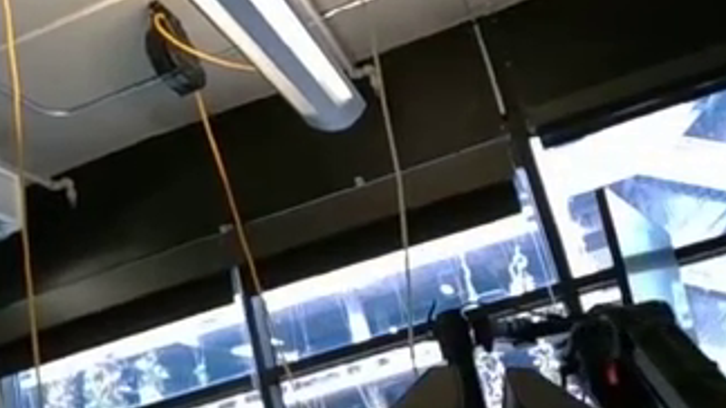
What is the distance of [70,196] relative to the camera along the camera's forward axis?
12.183 feet

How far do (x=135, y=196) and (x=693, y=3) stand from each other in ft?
8.85

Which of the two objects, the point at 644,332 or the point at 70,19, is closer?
the point at 644,332

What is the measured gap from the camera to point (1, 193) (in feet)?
11.23

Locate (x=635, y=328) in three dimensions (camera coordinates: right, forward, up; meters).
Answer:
(0.214, 0.552, -0.098)

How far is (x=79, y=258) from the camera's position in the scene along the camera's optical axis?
360.4 cm

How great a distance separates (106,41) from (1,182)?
0.91m

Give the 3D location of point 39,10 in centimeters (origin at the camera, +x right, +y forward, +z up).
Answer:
(-122.4, 287.8, 72.7)

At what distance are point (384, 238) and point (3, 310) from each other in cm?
192.0

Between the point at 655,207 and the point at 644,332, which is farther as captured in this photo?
the point at 655,207

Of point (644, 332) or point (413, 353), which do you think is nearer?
point (644, 332)

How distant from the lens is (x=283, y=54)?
1951 mm

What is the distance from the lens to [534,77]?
3.22 meters

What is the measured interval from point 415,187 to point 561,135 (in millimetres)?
676

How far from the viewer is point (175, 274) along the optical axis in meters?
3.44

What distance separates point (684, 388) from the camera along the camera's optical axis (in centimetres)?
47.6

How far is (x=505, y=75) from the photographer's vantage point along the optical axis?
3258 mm

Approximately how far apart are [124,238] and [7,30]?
1.08 meters

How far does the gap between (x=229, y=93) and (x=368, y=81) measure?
0.66 meters

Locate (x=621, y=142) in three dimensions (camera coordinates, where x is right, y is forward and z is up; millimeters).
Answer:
(1127, 3143, 264)

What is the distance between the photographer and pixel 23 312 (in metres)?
3.58
